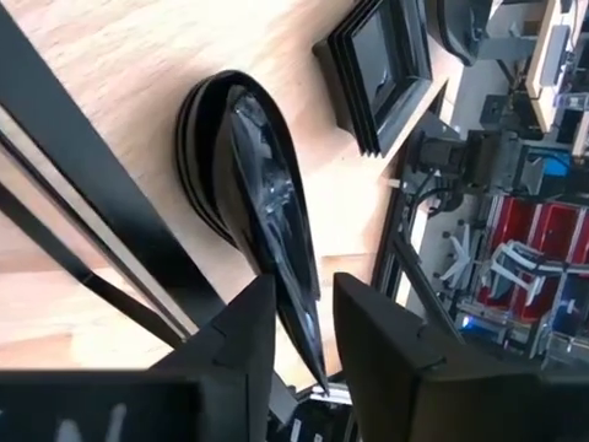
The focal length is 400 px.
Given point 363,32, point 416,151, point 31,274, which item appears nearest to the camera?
point 363,32

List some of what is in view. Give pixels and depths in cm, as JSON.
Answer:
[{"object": "glossy black teardrop-shaped mini plate", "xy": [261, 195], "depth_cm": 12.0}]

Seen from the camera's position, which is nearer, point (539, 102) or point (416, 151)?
point (416, 151)

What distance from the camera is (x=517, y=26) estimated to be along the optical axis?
8.291 feet

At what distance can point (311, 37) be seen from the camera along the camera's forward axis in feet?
0.567

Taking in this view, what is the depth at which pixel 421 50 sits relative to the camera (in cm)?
20.7

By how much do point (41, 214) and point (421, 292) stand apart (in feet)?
1.688

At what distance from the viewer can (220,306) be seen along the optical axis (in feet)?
0.388

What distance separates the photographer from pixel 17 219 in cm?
22.7

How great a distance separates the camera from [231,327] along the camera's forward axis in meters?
0.073

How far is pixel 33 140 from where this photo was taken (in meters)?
0.069

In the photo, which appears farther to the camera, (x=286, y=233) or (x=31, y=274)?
(x=31, y=274)

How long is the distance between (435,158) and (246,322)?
22.66 inches

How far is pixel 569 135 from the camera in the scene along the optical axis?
3.563 meters

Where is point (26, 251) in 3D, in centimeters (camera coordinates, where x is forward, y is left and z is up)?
(23.4, 16.6, -1.9)

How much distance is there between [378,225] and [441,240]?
11.401ft

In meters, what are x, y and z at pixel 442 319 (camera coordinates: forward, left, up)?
(0.582, -0.212, -0.143)

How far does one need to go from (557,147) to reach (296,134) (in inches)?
164.26
